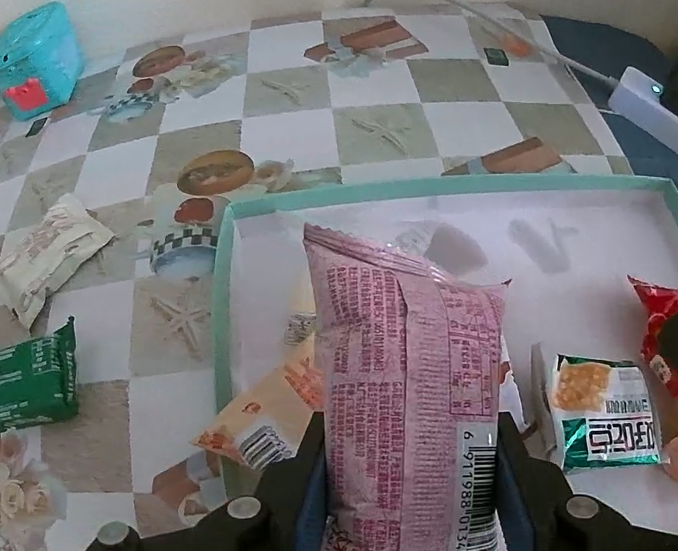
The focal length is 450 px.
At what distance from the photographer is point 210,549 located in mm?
64

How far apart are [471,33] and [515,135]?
139 millimetres

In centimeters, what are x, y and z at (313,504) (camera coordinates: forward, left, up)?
(8.1, 0.6, -4.5)

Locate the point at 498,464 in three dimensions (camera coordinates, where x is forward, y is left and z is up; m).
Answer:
(0.088, -0.035, -0.042)

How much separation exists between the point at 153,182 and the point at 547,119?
29.3 cm

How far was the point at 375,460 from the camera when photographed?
0.290 ft

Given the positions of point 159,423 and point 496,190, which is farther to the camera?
point 496,190

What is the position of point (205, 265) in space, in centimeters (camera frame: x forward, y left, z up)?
(25.0, 7.8, 0.7)

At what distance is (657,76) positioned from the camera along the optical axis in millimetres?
356

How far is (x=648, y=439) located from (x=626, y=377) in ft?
0.109

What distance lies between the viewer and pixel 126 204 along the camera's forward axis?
0.276m

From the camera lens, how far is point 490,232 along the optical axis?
0.824 ft

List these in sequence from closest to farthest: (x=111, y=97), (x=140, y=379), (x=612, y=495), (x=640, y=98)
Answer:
(x=612, y=495) < (x=140, y=379) < (x=640, y=98) < (x=111, y=97)

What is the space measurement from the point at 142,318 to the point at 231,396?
82mm

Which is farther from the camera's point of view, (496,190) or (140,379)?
(496,190)

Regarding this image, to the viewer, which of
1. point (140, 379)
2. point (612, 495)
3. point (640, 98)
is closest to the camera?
point (612, 495)

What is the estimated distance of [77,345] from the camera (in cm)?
22.9

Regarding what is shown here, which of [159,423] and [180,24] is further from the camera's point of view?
[180,24]

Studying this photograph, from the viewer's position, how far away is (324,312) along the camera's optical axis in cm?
10.3

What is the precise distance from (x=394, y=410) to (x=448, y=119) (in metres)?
0.263

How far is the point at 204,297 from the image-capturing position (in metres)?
0.240

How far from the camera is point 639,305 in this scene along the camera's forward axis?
0.737 ft

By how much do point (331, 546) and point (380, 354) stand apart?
45mm
